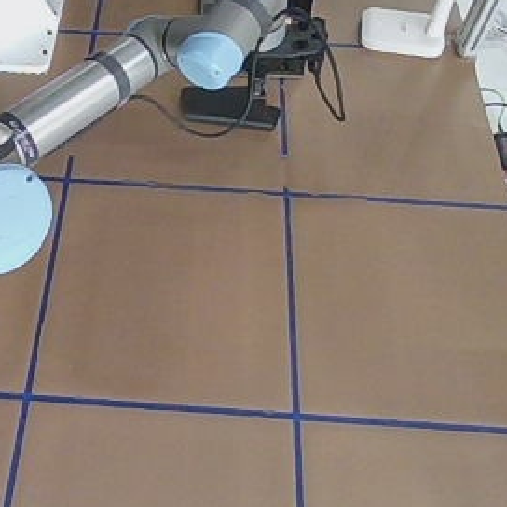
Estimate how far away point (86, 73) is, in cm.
91.2
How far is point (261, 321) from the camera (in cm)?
109.6
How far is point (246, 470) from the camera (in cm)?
96.5
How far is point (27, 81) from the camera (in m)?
1.40
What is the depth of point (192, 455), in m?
0.98
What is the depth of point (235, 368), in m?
1.05
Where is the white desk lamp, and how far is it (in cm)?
(407, 32), 145.2 cm
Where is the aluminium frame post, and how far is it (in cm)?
(468, 41), 141.3 cm
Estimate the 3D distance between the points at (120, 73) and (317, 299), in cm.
49.1
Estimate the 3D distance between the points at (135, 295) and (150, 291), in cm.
2.5
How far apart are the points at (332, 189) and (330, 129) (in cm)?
14.3
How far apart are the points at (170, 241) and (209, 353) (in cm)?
21.3
